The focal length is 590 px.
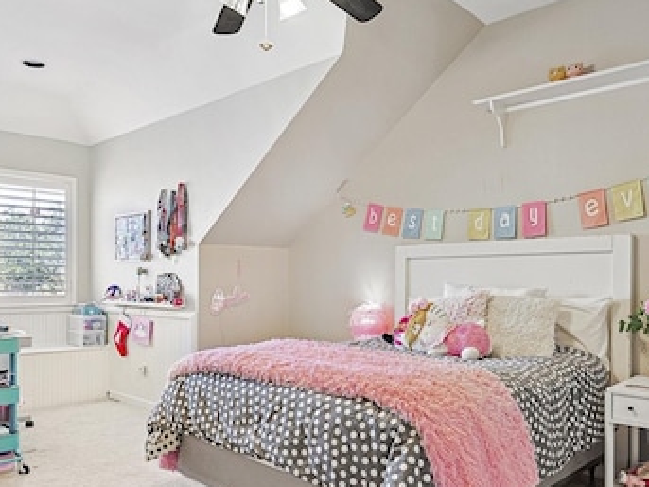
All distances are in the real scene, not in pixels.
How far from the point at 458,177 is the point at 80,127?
364 centimetres

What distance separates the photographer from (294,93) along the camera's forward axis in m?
3.96

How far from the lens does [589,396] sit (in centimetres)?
297

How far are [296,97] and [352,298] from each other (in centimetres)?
159

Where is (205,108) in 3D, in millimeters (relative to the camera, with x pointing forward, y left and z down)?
(4596, 938, -1039)

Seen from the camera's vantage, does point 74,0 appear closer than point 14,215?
Yes

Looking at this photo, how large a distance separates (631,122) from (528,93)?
22.7 inches

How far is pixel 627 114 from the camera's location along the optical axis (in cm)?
343

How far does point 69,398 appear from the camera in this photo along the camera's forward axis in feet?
16.2

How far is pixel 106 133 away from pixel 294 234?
2.09 m

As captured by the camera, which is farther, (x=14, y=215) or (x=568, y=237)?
(x=14, y=215)

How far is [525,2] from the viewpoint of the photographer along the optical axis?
3753 millimetres

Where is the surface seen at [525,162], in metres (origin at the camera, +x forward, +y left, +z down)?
(3.80, -1.23, -0.50)

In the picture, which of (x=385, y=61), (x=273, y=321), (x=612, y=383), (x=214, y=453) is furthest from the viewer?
(x=273, y=321)

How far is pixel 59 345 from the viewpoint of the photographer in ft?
17.6

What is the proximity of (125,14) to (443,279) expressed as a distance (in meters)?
2.68

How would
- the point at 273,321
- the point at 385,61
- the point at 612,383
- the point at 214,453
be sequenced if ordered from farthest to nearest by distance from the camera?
the point at 273,321, the point at 385,61, the point at 612,383, the point at 214,453

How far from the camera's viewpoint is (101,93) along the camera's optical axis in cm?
499

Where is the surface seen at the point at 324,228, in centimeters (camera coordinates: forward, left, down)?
(485, 1, -12)

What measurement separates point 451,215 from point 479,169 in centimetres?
34

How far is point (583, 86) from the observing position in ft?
11.6

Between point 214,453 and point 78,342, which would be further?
point 78,342

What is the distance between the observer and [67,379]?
4.92 meters
